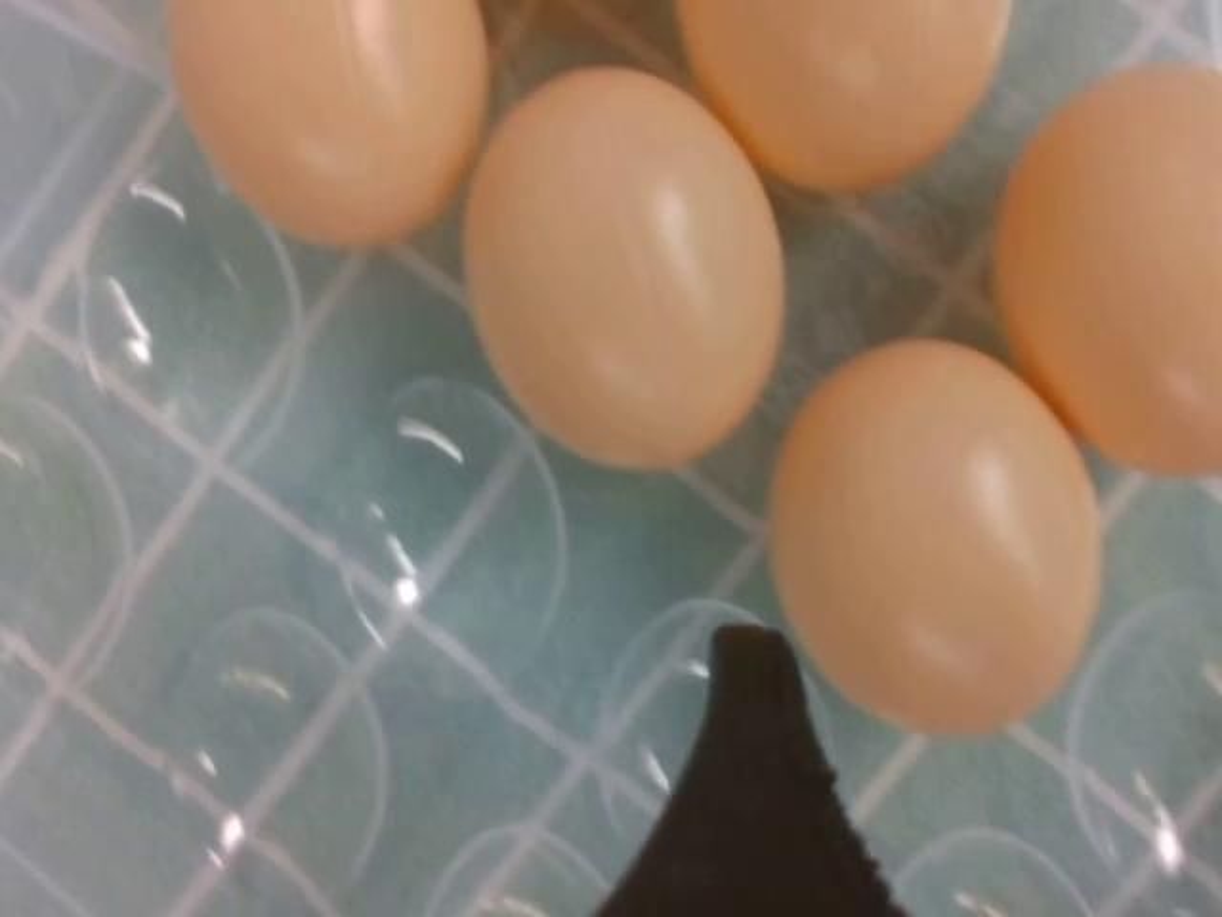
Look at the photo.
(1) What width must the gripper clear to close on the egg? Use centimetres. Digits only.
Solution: 4.4
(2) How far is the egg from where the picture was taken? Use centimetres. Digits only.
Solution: 15.3
